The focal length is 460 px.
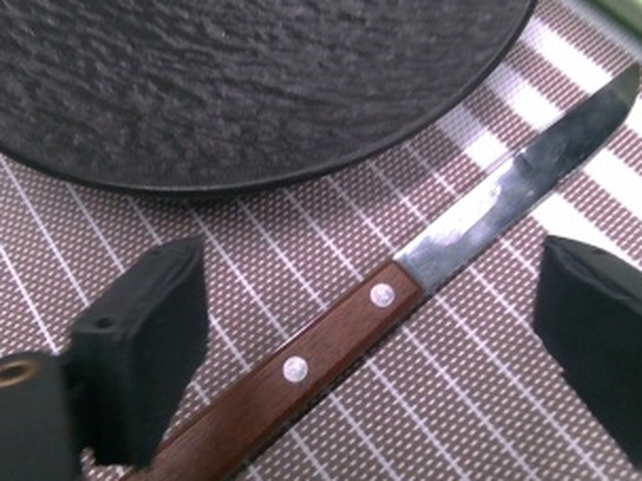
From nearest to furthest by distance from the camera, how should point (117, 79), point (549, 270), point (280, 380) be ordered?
point (549, 270)
point (280, 380)
point (117, 79)

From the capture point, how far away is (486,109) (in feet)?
0.48

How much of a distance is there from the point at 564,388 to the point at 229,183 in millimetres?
100

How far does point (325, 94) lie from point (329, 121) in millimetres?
12

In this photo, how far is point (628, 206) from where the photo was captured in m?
0.13

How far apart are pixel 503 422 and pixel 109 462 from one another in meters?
0.09

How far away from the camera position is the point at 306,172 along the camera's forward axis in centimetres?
11.5

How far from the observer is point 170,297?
7.5 centimetres

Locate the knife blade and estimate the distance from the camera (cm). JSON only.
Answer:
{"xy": [522, 183], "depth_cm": 13.4}

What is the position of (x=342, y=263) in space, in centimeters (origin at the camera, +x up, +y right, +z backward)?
(-0.7, 0.6, -13.1)

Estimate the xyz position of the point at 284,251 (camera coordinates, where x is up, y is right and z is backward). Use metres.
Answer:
(-0.003, -0.010, -0.133)

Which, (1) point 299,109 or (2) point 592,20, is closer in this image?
(1) point 299,109

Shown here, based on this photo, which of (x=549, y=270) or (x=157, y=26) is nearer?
(x=549, y=270)

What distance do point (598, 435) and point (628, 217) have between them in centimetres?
6.1

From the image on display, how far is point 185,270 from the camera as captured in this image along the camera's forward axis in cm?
8.1

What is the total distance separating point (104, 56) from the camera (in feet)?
0.47

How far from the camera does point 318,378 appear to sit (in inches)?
4.54

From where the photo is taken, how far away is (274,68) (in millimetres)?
140
